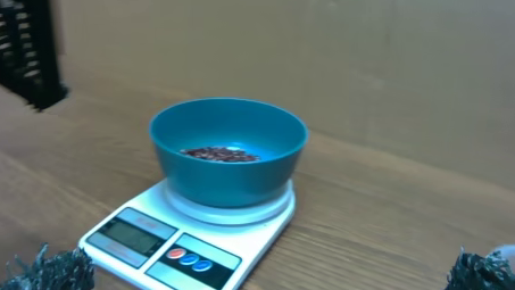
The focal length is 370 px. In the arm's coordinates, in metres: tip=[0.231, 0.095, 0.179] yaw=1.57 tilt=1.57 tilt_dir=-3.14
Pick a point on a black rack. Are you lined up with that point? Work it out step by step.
Black rack: at (5, 17)
Where the gripper would land if it went straight down: below the image
Gap right in the image ≈ -0.134 m
Gap up in the image ≈ 0.111 m
Image right, in the arm's axes = (cos(yaw), sin(yaw)) = (cos(1.57), sin(1.57)) = (0.001, 1.000)
Image up, in the arm's axes = (-sin(yaw), cos(yaw)) = (-1.000, 0.001)
Move = gap right × image right + gap up × image up = -0.134 × (0.001, 1.000) + 0.111 × (-1.000, 0.001) = (-0.111, -0.134) m
New position = tip + move = (0.231, 0.095) + (-0.111, -0.134) = (0.120, -0.039) m
Length of the move = √((-0.111)² + (-0.134)²) = 0.174 m
Lined up (within 0.02 m)? 0.174 ≥ 0.02, so no
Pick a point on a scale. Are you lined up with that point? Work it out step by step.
Scale: at (174, 263)
Where the gripper would land if it went straight down: below the image
Gap right in the image ≈ -0.068 m
Gap up in the image ≈ 0.176 m
Image right, in the arm's axes = (cos(yaw), sin(yaw)) = (cos(1.57), sin(1.57)) = (0.001, 1.000)
Image up, in the arm's axes = (-sin(yaw), cos(yaw)) = (-1.000, 0.001)
Move = gap right × image right + gap up × image up = -0.068 × (0.001, 1.000) + 0.176 × (-1.000, 0.001) = (-0.176, -0.068) m
New position = tip + move = (0.231, 0.095) + (-0.176, -0.068) = (0.055, 0.027) m
Length of the move = √((-0.176)² + (-0.068)²) = 0.189 m
Lined up (within 0.02 m)? 0.189 ≥ 0.02, so no
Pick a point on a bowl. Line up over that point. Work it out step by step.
Bowl: at (227, 165)
Where the gripper would land if it went straight down: below the image
Gap right in the image ≈ -0.031 m
Gap up in the image ≈ 0.212 m
Image right, in the arm's axes = (cos(yaw), sin(yaw)) = (cos(1.57), sin(1.57)) = (0.001, 1.000)
Image up, in the arm's axes = (-sin(yaw), cos(yaw)) = (-1.000, 0.001)
Move = gap right × image right + gap up × image up = -0.031 × (0.001, 1.000) + 0.212 × (-1.000, 0.001) = (-0.212, -0.031) m
New position = tip + move = (0.231, 0.095) + (-0.212, -0.031) = (0.019, 0.064) m
Length of the move = √((-0.212)² + (-0.031)²) = 0.214 m
Already lined up (within 0.02 m)? 0.214 ≥ 0.02, so no
